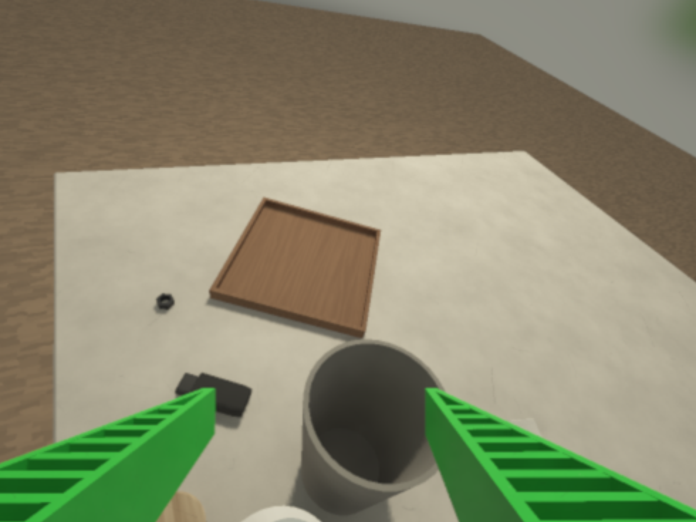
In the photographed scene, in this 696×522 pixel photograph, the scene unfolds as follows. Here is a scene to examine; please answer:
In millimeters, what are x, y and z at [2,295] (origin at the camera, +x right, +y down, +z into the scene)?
(-966, 96, 1091)

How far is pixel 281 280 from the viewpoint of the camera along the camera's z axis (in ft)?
1.264

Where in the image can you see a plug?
(226, 391)

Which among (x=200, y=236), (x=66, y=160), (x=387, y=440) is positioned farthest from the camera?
(x=66, y=160)

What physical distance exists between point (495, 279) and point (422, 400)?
10.72 inches

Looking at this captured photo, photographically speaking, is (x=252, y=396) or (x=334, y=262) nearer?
(x=252, y=396)

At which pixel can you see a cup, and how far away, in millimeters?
[365,425], 284 millimeters

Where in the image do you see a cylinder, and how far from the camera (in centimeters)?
(181,519), 21.2 centimeters

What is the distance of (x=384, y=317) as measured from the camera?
0.384m

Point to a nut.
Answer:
[165,297]

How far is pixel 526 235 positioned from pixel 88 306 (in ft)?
1.738

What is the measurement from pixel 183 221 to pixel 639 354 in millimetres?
524

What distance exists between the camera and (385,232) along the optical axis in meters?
0.485

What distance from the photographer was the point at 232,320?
1.126ft

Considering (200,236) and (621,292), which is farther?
(621,292)

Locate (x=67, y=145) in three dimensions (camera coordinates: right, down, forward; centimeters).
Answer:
(-116.5, -47.7, 162.9)

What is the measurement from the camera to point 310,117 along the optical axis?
7.667 feet

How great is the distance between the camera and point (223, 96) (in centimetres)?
228.0

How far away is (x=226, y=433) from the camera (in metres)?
0.275

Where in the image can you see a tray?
[303,268]

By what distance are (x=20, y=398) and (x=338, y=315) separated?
974 mm

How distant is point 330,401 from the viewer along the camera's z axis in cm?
26.2
